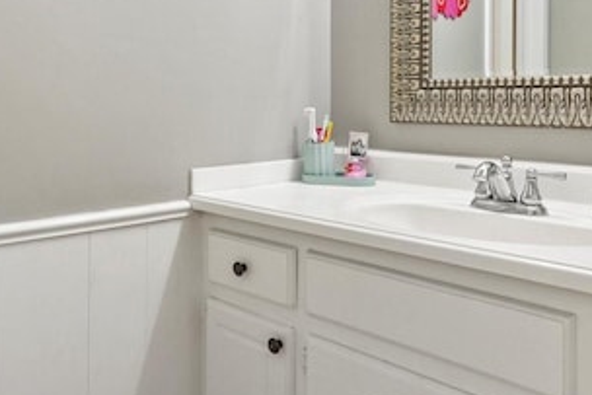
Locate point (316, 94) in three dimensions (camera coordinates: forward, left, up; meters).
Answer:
(1.81, -0.06, 0.33)

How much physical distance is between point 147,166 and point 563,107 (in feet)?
3.24

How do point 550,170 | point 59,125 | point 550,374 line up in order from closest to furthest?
point 550,374 → point 59,125 → point 550,170

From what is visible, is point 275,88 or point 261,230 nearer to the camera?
point 261,230

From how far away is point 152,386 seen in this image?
1430mm

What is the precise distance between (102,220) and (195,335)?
419mm

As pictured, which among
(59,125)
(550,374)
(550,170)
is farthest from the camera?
(550,170)

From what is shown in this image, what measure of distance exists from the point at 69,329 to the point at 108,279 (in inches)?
5.2

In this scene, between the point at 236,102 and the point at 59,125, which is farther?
the point at 236,102

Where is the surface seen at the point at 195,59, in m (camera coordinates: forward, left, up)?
(1.42, 0.26, 0.35)

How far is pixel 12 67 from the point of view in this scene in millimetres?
1083

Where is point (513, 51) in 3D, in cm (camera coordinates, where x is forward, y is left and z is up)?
(151, -54, 37)

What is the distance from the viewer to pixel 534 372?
95cm

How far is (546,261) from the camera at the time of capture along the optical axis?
897 mm

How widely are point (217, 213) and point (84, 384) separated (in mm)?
474

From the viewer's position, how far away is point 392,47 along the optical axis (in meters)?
1.69

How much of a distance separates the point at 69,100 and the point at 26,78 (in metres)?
0.10

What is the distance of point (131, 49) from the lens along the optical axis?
1.28 meters

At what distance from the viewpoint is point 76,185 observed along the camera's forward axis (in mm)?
1226

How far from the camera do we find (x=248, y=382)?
4.54 ft

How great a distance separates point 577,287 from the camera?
0.87 meters

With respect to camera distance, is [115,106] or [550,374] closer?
[550,374]

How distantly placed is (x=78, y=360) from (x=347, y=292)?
1.98 ft
